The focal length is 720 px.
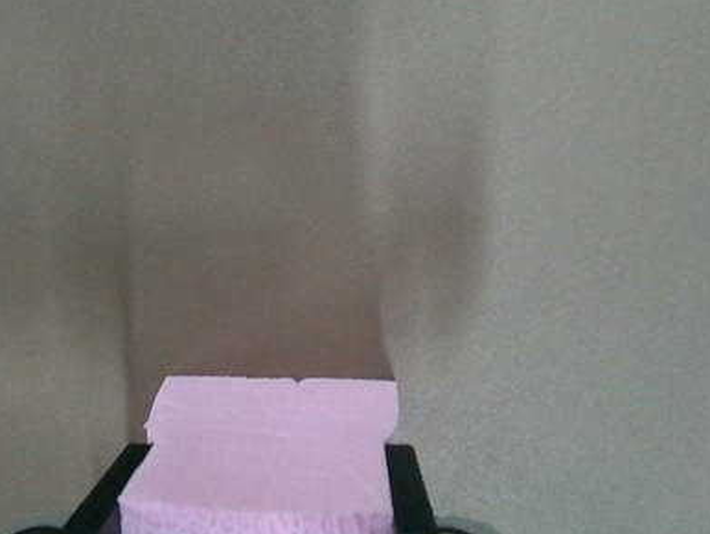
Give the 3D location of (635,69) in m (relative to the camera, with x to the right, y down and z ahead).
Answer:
(0.066, -0.046, 0.169)

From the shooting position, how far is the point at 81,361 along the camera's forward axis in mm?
182

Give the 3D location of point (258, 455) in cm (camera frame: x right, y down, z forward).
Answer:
(-2.0, 3.8, 14.4)

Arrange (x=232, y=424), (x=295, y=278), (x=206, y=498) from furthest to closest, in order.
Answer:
1. (x=295, y=278)
2. (x=232, y=424)
3. (x=206, y=498)

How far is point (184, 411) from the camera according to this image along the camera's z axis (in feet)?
0.53

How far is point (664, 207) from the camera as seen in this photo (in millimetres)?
176

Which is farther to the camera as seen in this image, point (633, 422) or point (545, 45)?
point (633, 422)

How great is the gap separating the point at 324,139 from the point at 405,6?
0.04 metres

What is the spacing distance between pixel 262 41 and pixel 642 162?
95 millimetres

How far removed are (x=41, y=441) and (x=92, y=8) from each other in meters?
0.11

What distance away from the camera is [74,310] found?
179 millimetres

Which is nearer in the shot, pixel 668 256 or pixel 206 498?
pixel 206 498

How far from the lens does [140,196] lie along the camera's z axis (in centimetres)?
17.3

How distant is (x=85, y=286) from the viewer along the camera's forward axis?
17.8cm

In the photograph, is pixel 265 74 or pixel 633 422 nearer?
pixel 265 74

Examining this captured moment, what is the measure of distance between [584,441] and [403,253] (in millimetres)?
68

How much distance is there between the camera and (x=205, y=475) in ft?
0.45

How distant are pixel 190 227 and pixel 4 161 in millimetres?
49

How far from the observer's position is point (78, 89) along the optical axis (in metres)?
0.17

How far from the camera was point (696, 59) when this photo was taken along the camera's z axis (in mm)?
169

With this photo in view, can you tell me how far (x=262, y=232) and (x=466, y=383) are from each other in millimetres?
64

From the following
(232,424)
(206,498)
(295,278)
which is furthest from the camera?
(295,278)

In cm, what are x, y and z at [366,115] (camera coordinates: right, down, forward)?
(0.3, -3.6, 17.0)
